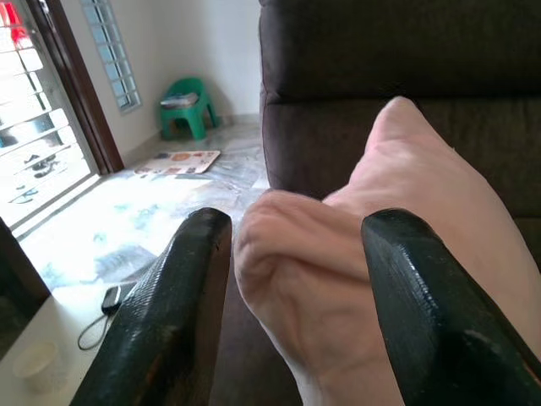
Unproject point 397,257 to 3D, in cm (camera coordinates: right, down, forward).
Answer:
(2.6, 1.2, 7.4)

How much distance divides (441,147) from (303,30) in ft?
0.987

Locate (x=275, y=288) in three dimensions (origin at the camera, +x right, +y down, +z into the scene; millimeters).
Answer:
(1, 61, 239)

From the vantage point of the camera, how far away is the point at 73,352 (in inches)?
29.76

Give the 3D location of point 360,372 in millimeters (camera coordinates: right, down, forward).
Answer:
(57, 115, 229)

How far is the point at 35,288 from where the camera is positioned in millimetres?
879

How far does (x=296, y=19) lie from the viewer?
0.573 metres

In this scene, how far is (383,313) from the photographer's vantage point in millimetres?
88

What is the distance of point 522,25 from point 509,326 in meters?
0.608

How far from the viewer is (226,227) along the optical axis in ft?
0.314

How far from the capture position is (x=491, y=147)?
55.8 cm

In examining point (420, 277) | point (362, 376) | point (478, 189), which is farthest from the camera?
point (478, 189)

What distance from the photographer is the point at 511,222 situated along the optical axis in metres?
0.397

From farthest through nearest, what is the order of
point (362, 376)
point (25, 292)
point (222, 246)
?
point (25, 292) → point (362, 376) → point (222, 246)

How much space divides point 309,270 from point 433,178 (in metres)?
0.203

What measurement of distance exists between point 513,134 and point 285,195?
0.490 metres

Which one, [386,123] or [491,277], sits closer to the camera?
[491,277]

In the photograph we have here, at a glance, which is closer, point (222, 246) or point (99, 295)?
point (222, 246)

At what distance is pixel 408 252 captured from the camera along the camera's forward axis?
0.236ft

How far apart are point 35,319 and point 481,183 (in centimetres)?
99.4

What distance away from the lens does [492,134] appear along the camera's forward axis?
0.558m

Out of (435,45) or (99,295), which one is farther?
(99,295)

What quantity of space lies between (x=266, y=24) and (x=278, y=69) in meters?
0.080
